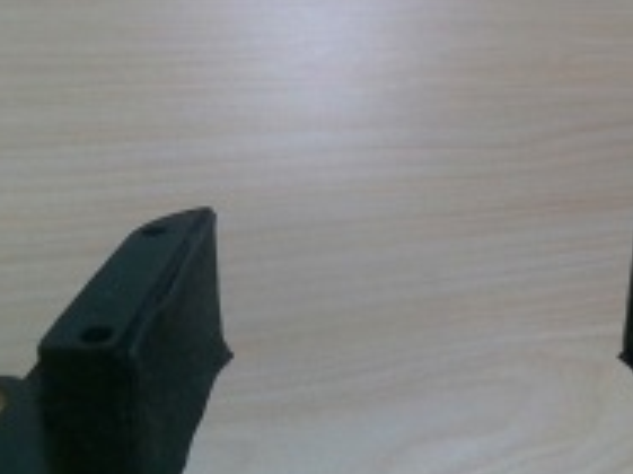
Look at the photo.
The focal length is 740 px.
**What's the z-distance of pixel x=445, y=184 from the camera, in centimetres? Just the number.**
29.9

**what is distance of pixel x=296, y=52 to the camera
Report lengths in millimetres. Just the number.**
337

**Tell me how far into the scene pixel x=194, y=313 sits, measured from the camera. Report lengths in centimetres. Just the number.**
9.1

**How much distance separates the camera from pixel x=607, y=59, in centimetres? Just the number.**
38.6

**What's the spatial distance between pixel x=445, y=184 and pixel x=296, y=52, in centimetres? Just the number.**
9.6

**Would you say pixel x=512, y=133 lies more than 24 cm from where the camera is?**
Yes

